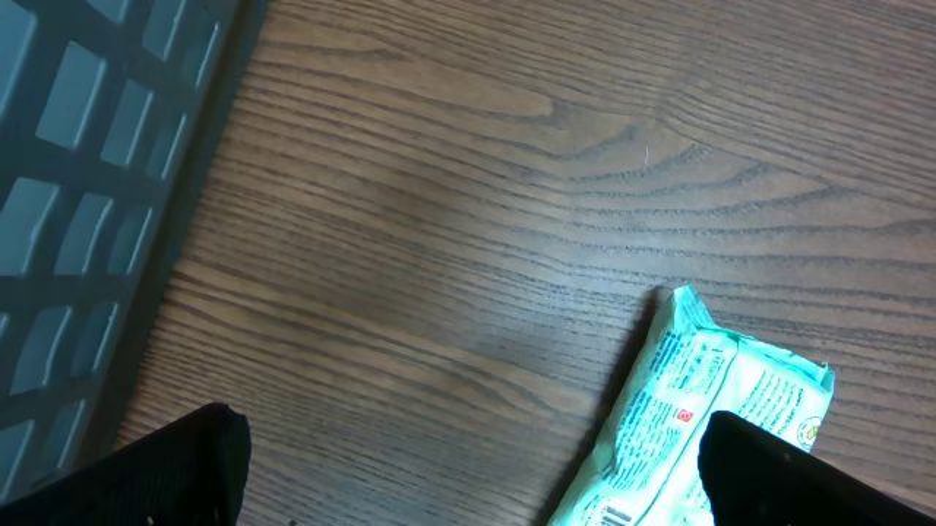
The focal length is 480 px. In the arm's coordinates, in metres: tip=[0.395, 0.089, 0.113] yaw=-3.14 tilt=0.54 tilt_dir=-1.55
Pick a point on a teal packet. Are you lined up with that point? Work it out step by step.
Teal packet: pixel (707, 371)
Where the gripper would land: (470, 361)
Offset right in the image ≈ 0.091 m
Offset up in the image ≈ 0.000 m
Image right, in the arm's axes = (cos(yaw), sin(yaw)) = (cos(-3.14), sin(-3.14)) = (-1.000, -0.002)
Image up, in the arm's axes = (-sin(yaw), cos(yaw)) = (0.002, -1.000)
Move = offset right × image right + offset up × image up = 0.091 × (-1.000, -0.002) + 0.000 × (0.002, -1.000) = (-0.091, 0.000) m
New position = tip + move = (0.395, 0.089) + (-0.091, 0.000) = (0.304, 0.089) m
Length of the move = √((-0.091)² + 0.000²) = 0.091 m
Lined up (within 0.02 m)? 0.091 ≥ 0.02, so no
